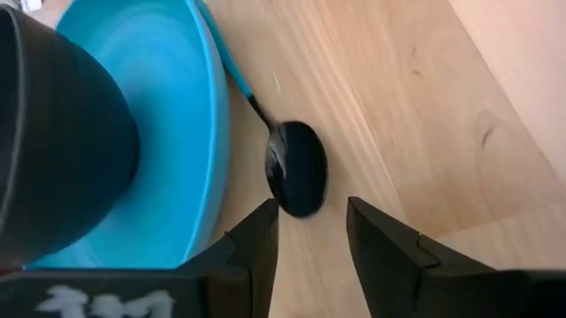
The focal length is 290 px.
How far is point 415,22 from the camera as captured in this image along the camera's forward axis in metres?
0.12

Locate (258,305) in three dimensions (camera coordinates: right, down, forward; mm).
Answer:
(-6, 35, 68)

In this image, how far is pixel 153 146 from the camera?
200 millimetres

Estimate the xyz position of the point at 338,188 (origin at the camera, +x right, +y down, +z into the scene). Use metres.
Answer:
(0.025, 0.013, 0.131)

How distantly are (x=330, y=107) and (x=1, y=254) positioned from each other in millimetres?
162

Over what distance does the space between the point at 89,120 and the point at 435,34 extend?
160mm

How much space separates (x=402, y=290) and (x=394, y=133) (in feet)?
0.23

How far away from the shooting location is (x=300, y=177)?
0.400 feet

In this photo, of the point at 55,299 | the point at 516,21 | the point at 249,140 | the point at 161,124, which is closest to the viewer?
the point at 55,299

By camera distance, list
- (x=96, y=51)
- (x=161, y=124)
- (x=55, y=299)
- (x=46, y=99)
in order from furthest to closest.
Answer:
(x=96, y=51) → (x=161, y=124) → (x=46, y=99) → (x=55, y=299)

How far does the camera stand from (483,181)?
0.333 feet

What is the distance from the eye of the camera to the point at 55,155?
0.12 m

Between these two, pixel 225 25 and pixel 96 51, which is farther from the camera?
pixel 96 51

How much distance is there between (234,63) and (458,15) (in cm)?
11.5

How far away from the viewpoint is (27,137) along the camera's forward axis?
0.12m

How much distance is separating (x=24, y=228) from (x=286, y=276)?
120 millimetres

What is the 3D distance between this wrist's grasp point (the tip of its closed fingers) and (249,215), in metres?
0.03

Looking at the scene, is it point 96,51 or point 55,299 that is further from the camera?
point 96,51

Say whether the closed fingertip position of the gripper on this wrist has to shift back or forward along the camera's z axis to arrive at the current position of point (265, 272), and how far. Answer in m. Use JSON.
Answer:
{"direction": "back", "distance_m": 0.034}

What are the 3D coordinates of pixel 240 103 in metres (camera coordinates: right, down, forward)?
(-0.026, -0.033, 0.168)

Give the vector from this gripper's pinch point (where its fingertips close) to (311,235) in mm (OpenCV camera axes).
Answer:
(3, 17, 27)

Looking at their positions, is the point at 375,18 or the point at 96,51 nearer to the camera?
the point at 375,18

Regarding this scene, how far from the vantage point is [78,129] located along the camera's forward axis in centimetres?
13.3

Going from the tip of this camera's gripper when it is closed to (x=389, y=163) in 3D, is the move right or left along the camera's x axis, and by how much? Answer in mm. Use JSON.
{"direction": "right", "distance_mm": 34}

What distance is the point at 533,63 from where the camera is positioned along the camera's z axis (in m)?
0.10

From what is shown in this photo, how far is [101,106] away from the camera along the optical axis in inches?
5.76

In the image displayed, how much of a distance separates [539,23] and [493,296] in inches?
4.12
